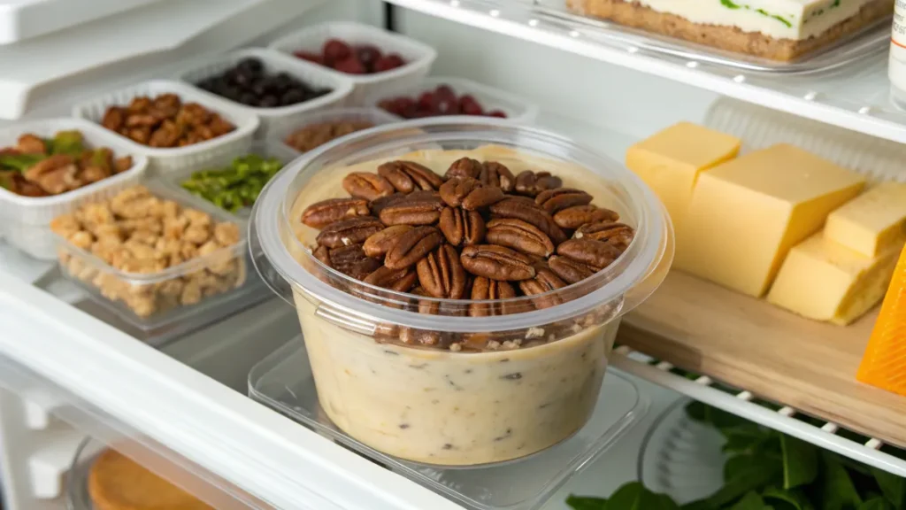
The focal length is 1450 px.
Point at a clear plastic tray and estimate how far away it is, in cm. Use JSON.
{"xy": [172, 274], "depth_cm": 62.2}
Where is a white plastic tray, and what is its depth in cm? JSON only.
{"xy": [178, 152], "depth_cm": 69.2}
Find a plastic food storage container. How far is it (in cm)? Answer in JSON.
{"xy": [439, 378], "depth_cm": 50.9}
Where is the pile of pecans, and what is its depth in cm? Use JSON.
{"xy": [464, 234], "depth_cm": 53.2}
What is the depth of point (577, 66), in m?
0.766
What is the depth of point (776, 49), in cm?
54.3
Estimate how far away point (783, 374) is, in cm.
56.2
